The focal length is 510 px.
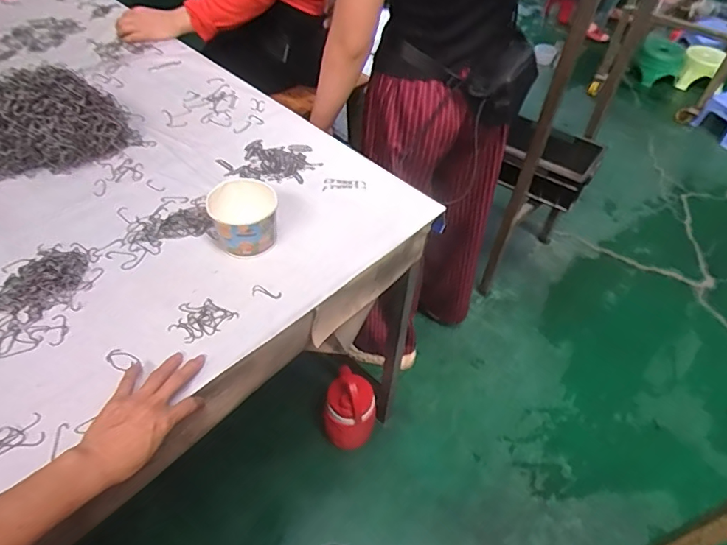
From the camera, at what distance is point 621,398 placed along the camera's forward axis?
1435 mm

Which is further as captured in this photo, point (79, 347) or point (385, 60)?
point (385, 60)

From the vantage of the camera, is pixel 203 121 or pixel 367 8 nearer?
pixel 367 8

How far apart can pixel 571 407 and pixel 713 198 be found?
1229 millimetres

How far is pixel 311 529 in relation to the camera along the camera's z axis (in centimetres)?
117.6

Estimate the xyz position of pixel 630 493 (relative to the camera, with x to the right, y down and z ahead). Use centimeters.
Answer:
(67.7, 56.0, 128.1)

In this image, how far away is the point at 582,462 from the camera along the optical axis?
131.9 centimetres

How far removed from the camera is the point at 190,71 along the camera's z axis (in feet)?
3.49

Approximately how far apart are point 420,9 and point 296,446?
1001 millimetres

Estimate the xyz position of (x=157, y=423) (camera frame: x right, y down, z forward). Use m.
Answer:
(-0.209, 0.153, 0.512)

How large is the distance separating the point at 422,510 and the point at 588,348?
71.9 cm

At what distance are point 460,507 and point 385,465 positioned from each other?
205mm

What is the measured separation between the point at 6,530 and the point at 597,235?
1907 millimetres

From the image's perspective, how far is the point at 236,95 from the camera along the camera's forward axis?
974mm

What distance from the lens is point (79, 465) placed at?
17.87 inches

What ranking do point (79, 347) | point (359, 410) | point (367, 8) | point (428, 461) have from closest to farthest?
1. point (79, 347)
2. point (367, 8)
3. point (359, 410)
4. point (428, 461)

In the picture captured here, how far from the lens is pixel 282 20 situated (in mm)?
1148

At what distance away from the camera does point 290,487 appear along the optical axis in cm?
122.0

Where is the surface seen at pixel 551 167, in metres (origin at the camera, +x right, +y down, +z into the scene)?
(0.515, -0.287, 1.382)

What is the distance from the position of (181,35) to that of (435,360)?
3.571ft

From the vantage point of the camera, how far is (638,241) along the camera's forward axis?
6.157 feet

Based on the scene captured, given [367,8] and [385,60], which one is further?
[385,60]

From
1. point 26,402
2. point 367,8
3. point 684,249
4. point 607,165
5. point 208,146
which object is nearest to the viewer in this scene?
point 26,402
